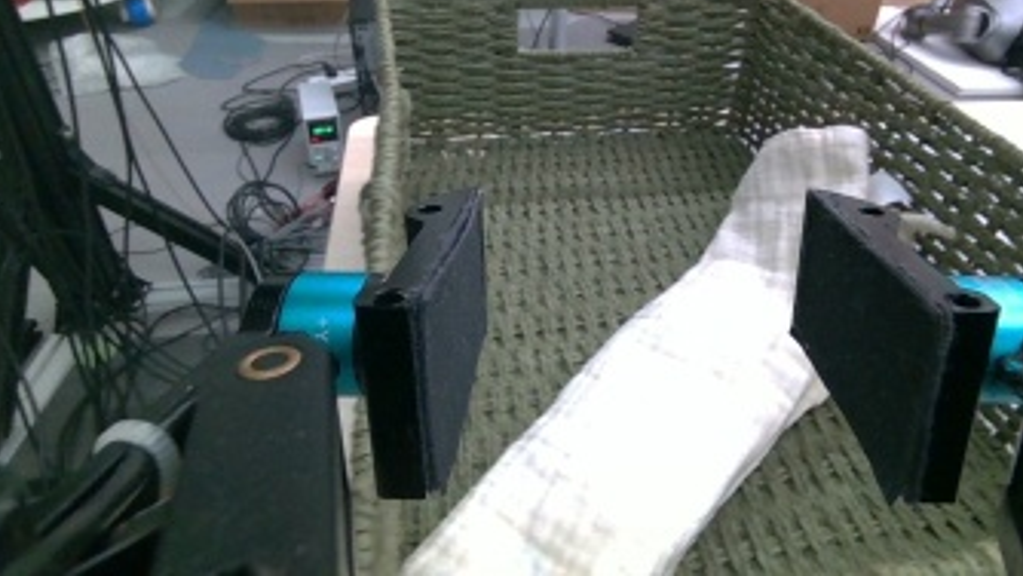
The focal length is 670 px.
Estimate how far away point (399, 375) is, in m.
0.070
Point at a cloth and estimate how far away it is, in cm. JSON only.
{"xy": [604, 491], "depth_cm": 23.2}
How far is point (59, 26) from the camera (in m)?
2.129
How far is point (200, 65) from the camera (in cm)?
210.5
